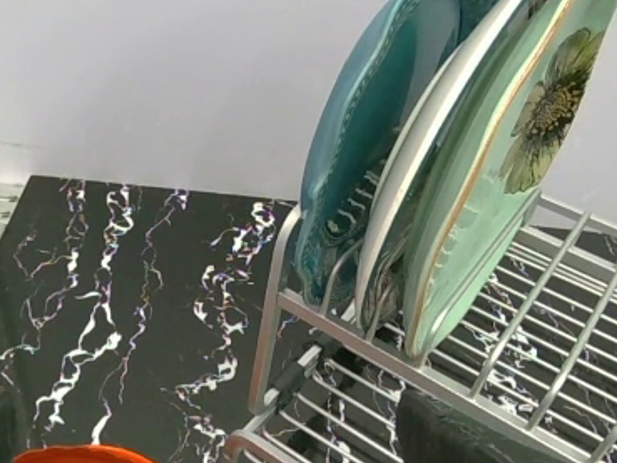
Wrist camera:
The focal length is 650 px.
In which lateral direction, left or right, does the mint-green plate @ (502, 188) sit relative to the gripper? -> Right
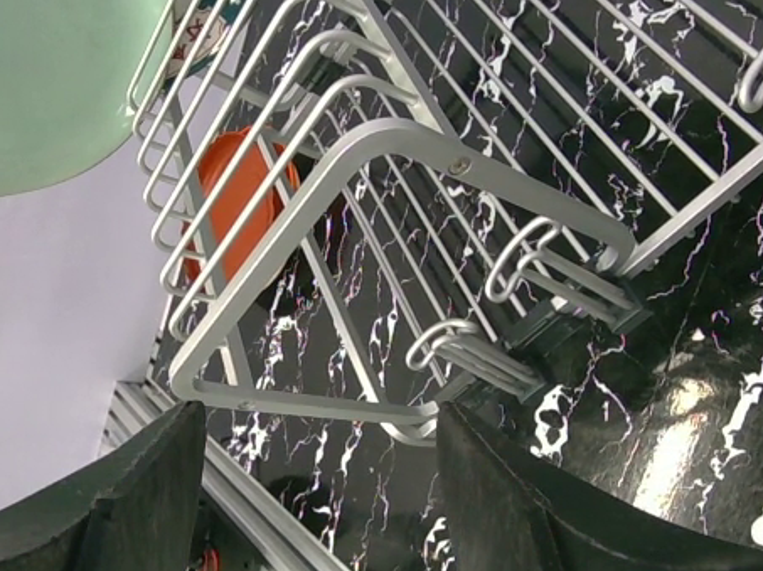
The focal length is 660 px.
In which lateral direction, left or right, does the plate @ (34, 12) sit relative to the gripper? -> Left
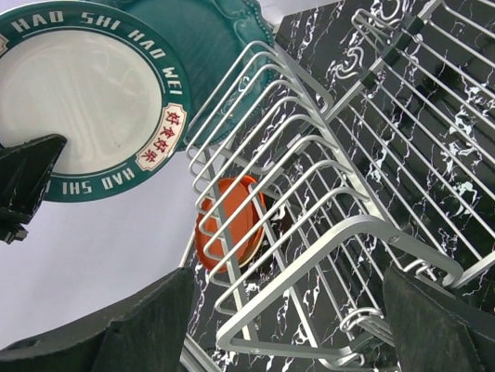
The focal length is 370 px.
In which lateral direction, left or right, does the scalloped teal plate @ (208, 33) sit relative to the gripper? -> Left
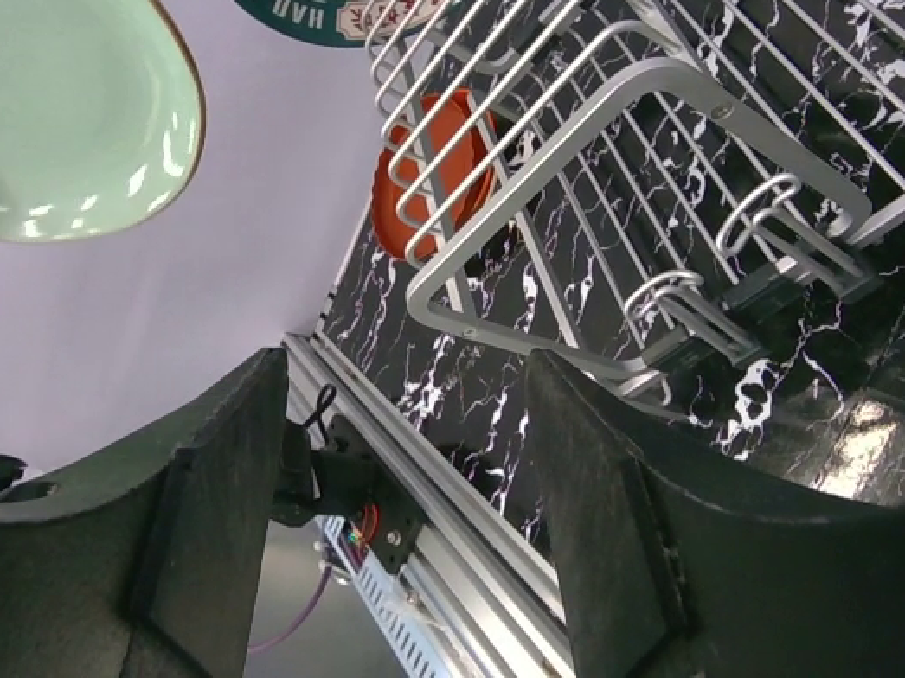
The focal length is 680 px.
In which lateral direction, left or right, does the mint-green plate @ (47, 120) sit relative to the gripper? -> Left
